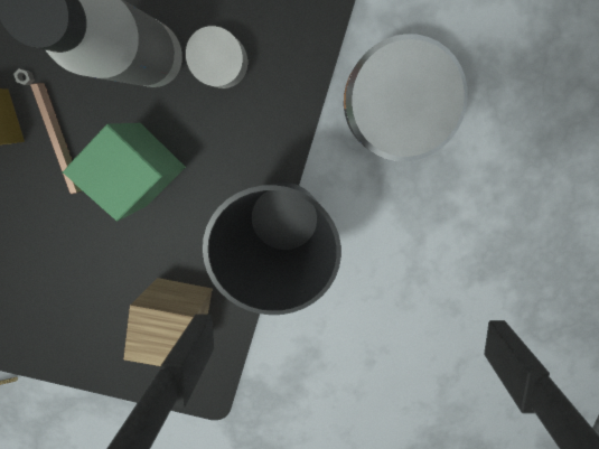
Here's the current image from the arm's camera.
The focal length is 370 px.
the spot at pixel (x=234, y=71) camera distance (inches) ... 10.0
farther target (the can at pixel (x=405, y=97), the nut at pixel (x=20, y=78)) ... nut
camera-to-spot at pixel (x=293, y=138) distance (inches) ... 11.2
the bottle at pixel (x=89, y=29) camera depth (inches) ... 7.1
lens-to-block at pixel (x=162, y=318) distance (inches) ... 11.1
